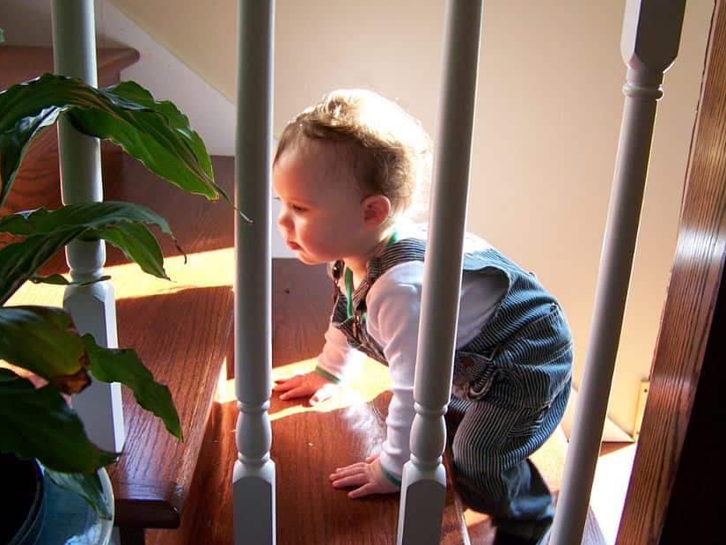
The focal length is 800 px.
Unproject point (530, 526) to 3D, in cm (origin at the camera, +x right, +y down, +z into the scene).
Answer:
(28, 42, 132)

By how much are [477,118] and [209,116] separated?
644mm

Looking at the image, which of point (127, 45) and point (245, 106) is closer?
point (245, 106)

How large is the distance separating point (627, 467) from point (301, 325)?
1182mm

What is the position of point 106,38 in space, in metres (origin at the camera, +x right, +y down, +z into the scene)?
(-0.57, -0.52, 1.80)

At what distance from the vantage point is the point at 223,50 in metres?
1.83

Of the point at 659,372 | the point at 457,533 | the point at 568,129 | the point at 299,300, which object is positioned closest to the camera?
the point at 659,372

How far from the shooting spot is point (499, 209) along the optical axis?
2039 millimetres

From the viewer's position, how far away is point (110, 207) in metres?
0.57

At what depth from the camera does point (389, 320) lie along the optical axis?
3.69ft

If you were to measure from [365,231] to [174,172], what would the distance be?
1.96 ft

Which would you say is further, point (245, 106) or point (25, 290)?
point (25, 290)

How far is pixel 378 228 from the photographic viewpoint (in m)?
1.20

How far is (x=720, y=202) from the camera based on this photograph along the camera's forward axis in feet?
2.22

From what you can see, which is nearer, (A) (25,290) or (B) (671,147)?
(A) (25,290)

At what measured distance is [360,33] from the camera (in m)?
1.84

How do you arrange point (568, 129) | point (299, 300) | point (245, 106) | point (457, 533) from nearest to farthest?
point (245, 106) → point (457, 533) → point (299, 300) → point (568, 129)

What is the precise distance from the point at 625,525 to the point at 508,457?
16.8 inches

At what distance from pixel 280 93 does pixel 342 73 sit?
0.15m

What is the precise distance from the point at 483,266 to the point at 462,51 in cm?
59

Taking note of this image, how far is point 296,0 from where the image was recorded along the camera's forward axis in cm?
180

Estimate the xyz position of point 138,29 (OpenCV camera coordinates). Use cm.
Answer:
(-50, -55, 180)

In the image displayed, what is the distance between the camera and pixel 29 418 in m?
0.47
